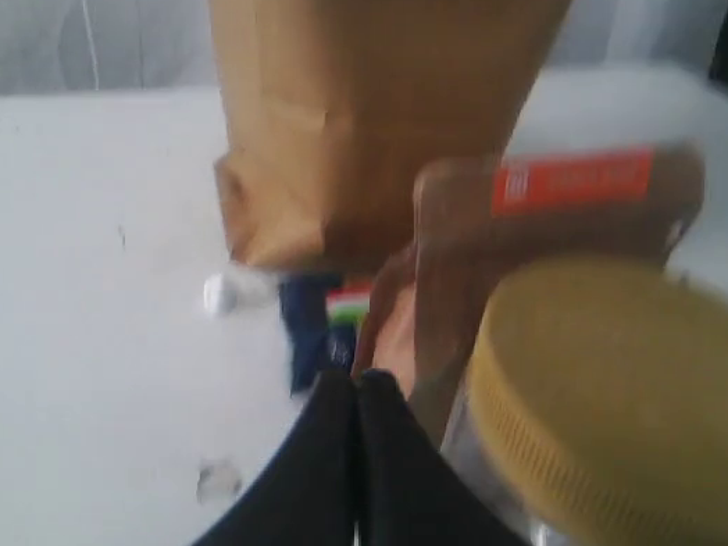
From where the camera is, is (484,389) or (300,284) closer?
(484,389)

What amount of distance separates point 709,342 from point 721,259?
1.319 feet

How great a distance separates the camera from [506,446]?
15.3 cm

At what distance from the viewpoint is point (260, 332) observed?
0.404m

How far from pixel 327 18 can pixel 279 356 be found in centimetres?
18.7

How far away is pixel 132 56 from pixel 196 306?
43.3cm

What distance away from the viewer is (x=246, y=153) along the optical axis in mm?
471

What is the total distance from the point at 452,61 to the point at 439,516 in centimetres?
33.9

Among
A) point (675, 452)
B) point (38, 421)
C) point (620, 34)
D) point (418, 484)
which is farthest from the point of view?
point (620, 34)

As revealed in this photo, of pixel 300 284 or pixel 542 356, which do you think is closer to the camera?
pixel 542 356

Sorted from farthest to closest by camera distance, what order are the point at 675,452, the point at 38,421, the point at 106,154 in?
1. the point at 106,154
2. the point at 38,421
3. the point at 675,452

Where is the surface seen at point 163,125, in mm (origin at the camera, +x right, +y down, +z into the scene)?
(-183, -134, 615)

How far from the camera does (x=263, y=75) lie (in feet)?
1.280

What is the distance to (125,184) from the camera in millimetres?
525

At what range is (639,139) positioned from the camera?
28.07 inches

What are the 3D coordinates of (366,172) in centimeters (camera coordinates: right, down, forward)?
(0.1, -5.8, 39.5)

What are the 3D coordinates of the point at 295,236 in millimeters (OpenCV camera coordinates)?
(-43, -23, 429)

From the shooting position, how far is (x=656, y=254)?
24.2cm

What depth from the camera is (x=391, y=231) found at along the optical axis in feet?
1.405

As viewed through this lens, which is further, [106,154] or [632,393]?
[106,154]

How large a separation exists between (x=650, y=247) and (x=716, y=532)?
12.8 cm

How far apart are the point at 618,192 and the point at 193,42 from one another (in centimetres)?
63.3

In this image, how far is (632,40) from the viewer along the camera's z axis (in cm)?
89.7
